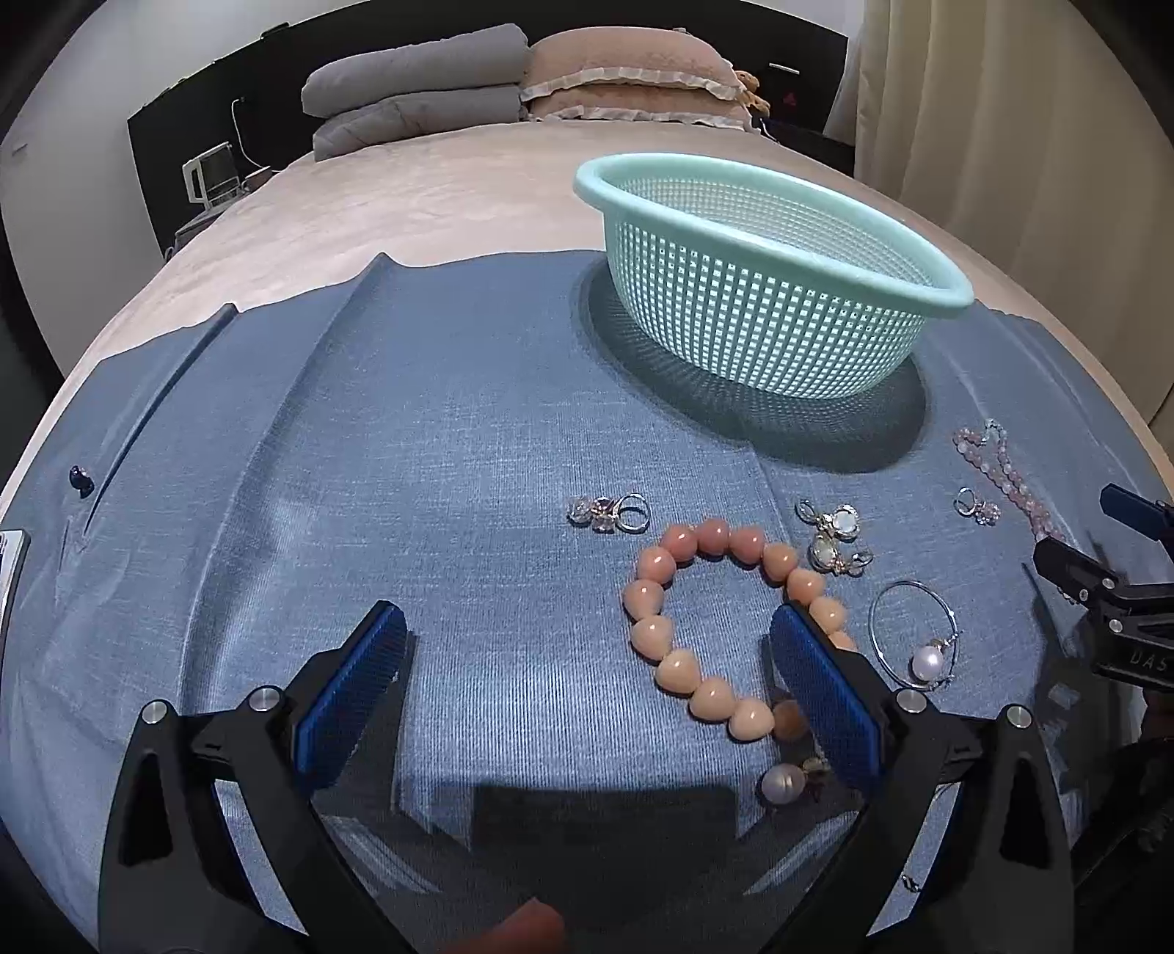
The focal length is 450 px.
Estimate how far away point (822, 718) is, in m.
0.07
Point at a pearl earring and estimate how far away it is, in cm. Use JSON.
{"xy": [931, 671], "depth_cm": 10.8}
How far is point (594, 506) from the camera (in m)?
0.15
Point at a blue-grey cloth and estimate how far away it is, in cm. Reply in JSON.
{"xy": [397, 432], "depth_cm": 16.8}
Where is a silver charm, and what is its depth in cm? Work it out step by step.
Position in the image: (601, 511)
Endpoints: (566, 513), (649, 513)
Apparent span = 649 - 566 = 83 px
Physical span ~ 2.8 cm
Depth = focal length * physical span / apparent span = 450 * 2.8 / 83 = 15.2 cm
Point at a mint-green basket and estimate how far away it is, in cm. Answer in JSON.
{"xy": [768, 279], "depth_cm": 12.7}
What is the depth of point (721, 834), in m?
0.09
